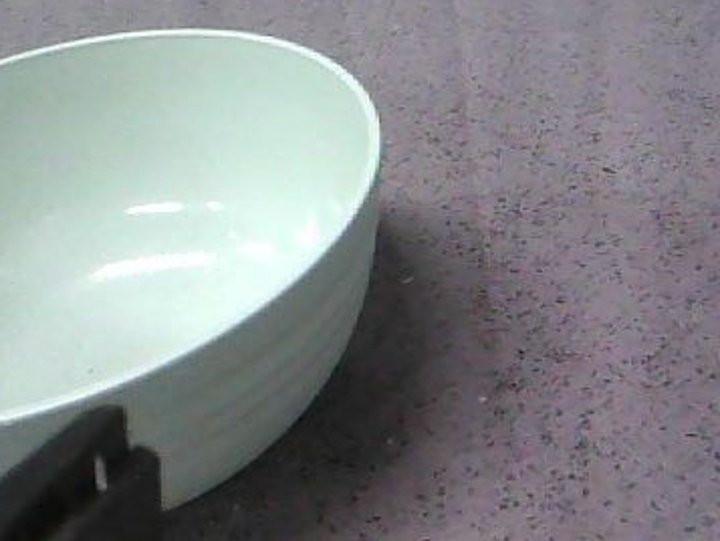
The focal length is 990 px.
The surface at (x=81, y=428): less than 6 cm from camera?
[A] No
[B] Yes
A
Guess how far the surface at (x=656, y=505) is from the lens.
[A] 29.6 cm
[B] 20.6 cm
A
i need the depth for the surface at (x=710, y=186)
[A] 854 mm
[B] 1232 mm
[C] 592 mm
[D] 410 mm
D
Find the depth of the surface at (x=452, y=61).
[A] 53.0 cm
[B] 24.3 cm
A
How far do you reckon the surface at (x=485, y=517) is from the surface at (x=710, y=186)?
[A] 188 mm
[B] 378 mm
A
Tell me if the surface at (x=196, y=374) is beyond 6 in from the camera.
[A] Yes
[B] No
A
